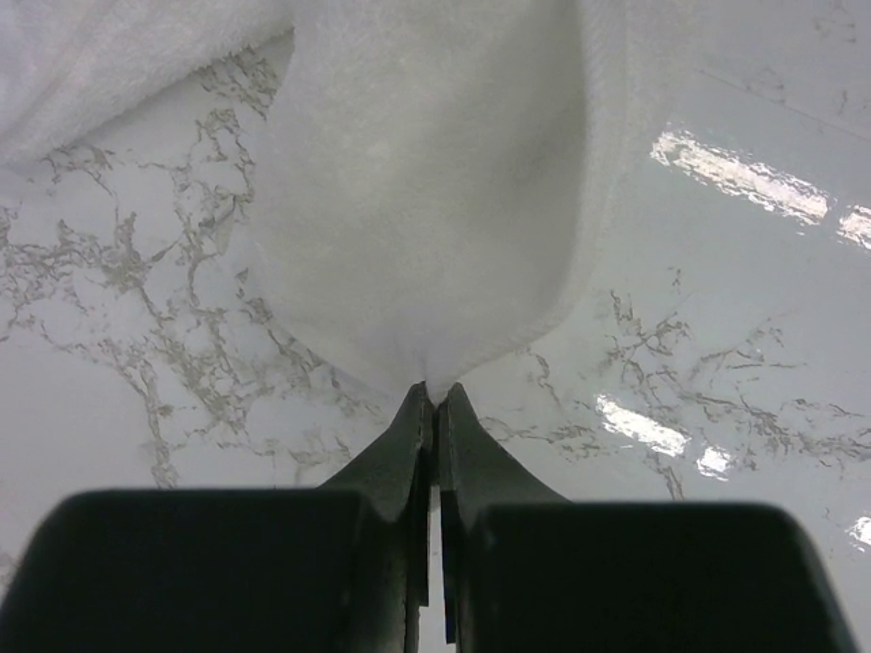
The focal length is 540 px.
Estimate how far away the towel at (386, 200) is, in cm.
18.4
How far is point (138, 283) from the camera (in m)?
0.222
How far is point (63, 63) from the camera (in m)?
0.177
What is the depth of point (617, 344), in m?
0.193
